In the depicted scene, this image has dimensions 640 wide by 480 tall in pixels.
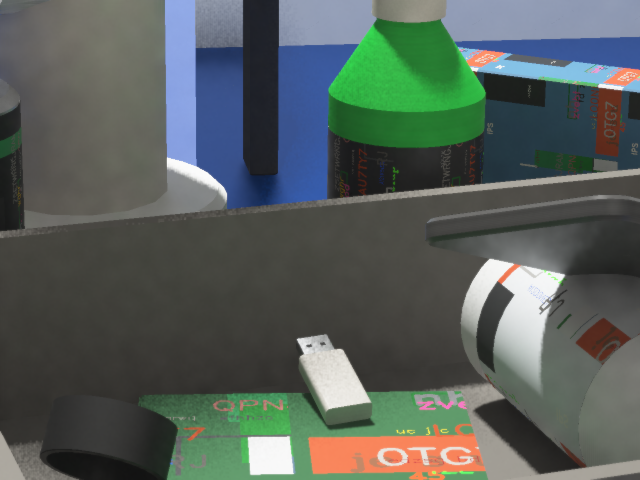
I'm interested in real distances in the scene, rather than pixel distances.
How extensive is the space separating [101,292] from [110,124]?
14.2 cm

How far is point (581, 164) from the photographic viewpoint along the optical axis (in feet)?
3.166

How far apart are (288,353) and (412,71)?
12.2cm

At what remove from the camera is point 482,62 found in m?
0.987

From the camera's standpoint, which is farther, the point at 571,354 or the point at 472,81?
the point at 472,81

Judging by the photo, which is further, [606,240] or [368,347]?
[368,347]

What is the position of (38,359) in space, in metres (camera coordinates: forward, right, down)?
(0.803, -0.105, 0.045)

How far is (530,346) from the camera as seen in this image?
761 millimetres

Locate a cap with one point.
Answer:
(107,438)

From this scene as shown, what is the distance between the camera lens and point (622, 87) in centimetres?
94.8

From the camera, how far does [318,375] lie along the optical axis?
2.559ft

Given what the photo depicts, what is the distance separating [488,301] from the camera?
0.796 metres

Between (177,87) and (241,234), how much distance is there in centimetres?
190.9

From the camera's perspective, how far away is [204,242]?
81.1 centimetres

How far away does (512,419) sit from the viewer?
812mm

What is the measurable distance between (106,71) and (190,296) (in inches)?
5.70

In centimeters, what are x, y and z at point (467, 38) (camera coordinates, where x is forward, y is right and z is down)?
(445.2, 30.5, -41.7)

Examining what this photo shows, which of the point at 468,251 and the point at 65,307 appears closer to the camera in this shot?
the point at 468,251
